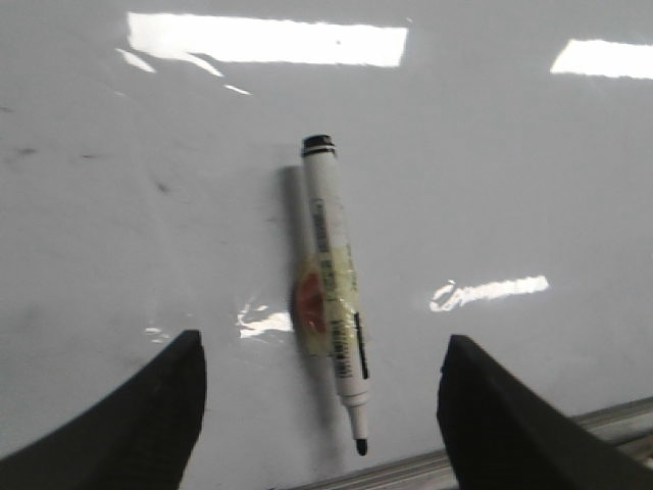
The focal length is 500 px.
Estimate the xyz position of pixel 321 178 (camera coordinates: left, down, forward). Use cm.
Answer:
(0.2, -2.1, 22.5)

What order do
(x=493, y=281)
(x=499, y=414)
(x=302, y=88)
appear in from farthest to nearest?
(x=493, y=281) > (x=302, y=88) > (x=499, y=414)

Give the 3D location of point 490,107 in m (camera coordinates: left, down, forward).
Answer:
(-0.091, -0.065, 0.282)

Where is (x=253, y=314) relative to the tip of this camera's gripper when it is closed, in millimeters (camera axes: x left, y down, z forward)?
(31, 6, 100)

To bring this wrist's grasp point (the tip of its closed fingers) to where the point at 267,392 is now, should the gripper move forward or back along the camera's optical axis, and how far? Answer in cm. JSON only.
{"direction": "forward", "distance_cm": 9.8}

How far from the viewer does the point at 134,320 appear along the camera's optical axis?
20.0cm

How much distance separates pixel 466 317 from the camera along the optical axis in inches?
10.22

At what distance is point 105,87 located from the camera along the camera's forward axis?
206 millimetres

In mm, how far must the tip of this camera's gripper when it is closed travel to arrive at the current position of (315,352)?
109

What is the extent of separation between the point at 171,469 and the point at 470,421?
0.183ft

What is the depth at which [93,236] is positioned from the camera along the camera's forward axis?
0.650ft

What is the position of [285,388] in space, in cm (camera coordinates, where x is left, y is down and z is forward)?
(1.8, 7.1, 21.8)

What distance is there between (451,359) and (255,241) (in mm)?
130

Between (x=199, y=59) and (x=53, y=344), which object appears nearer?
(x=53, y=344)

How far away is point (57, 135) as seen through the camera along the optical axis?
198mm

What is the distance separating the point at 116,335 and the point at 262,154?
9.7 centimetres

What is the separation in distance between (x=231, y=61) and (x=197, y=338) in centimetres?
15.7

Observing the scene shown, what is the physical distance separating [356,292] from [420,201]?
0.215 ft

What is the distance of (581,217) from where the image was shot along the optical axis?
298 millimetres

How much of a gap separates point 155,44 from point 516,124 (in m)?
0.196

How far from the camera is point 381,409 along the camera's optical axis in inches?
9.23

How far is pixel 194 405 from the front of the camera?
3.98 inches

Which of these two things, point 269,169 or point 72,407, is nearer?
point 72,407

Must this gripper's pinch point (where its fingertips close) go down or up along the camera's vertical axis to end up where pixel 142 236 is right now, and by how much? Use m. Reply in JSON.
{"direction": "up", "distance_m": 0.028}

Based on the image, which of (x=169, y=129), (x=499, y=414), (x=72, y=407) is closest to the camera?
(x=499, y=414)

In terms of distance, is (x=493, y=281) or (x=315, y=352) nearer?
(x=315, y=352)

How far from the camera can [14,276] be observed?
18.7 cm
